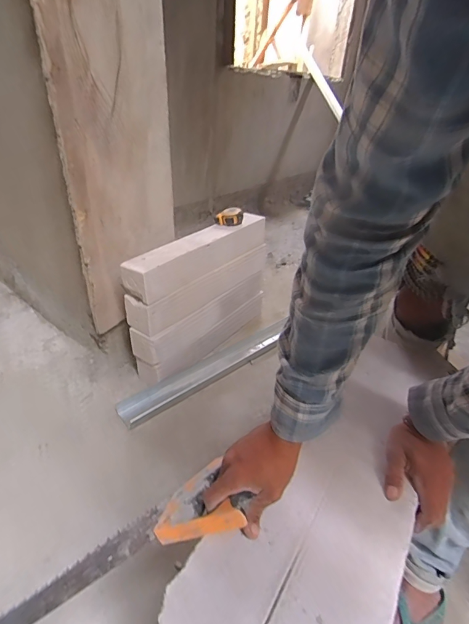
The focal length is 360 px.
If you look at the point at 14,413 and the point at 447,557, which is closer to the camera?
the point at 447,557

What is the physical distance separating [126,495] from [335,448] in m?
0.58

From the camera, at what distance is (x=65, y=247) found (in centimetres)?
114.8

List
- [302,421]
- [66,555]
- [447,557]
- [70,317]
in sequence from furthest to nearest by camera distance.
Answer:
[70,317] → [66,555] → [447,557] → [302,421]

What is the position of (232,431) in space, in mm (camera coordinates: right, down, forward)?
(-5, 337, 1023)

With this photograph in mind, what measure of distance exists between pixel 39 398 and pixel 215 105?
199.9 cm

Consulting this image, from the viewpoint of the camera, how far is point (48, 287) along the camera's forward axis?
1282mm

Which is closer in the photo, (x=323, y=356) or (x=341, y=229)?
(x=341, y=229)

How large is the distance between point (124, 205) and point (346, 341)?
0.88 meters

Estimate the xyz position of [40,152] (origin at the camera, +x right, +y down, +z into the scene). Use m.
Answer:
(-0.555, -0.457, 1.046)

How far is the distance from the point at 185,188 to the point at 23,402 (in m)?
1.57

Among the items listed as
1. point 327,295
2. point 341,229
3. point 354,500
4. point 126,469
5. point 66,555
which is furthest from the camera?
point 126,469

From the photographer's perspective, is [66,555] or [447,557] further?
[66,555]

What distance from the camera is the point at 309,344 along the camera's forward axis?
13.49 inches

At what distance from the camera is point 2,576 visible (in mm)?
711

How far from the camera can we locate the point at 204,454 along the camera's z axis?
95.8 cm

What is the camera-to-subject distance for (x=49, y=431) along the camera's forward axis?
0.99m

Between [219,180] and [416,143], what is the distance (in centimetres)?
234.3

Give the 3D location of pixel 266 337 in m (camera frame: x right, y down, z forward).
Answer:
(0.124, 0.099, 1.395)

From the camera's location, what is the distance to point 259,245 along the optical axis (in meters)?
1.36

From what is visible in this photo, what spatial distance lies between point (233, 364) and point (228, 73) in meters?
1.91

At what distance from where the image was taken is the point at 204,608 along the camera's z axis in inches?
13.73

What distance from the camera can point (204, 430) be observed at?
1.03 meters
